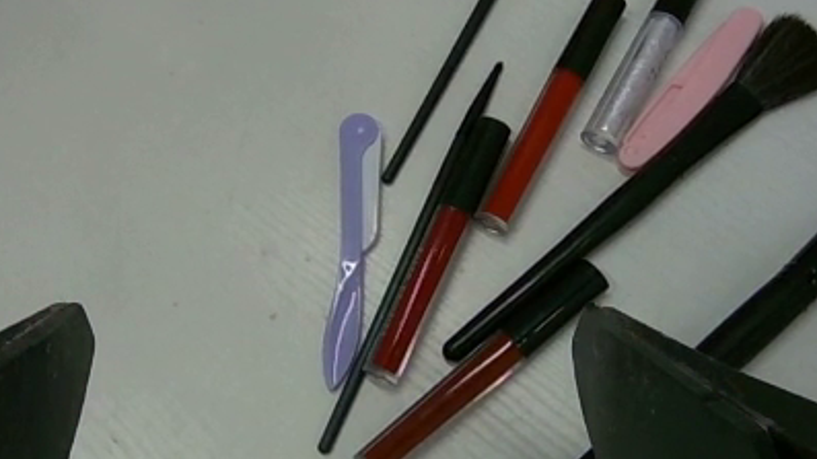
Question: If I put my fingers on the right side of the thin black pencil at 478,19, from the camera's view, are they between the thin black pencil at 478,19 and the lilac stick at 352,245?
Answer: no

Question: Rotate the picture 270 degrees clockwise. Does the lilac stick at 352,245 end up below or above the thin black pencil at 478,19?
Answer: below

